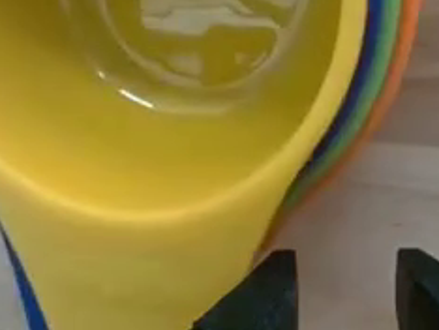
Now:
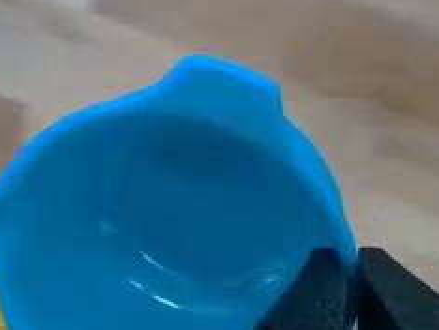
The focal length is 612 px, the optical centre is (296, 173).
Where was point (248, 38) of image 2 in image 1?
out of view
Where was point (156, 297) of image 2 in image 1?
out of view
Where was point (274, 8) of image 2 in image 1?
out of view
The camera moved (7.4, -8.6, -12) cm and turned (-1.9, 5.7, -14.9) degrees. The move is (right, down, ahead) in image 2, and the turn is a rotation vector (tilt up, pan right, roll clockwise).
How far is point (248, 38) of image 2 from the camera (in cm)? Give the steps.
Match in image 1: out of view, so can't triangulate
Depth by eye ≈ 22.2 cm
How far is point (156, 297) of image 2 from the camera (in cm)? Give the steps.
Match in image 1: out of view, so can't triangulate
Depth by eye ≈ 13.4 cm
